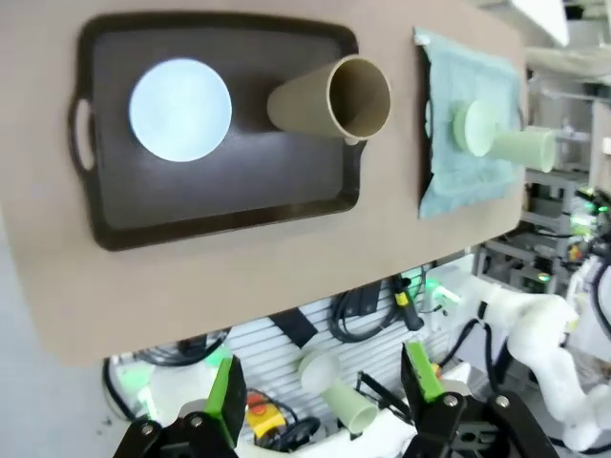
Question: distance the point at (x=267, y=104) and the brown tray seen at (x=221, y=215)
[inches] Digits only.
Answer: 6.7

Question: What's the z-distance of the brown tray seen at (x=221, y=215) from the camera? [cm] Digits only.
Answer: 47.2

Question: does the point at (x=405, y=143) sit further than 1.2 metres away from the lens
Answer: no

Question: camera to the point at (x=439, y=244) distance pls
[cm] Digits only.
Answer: 78.1

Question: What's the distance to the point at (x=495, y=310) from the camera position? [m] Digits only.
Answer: 0.858

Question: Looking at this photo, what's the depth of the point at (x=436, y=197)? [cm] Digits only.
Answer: 67.8

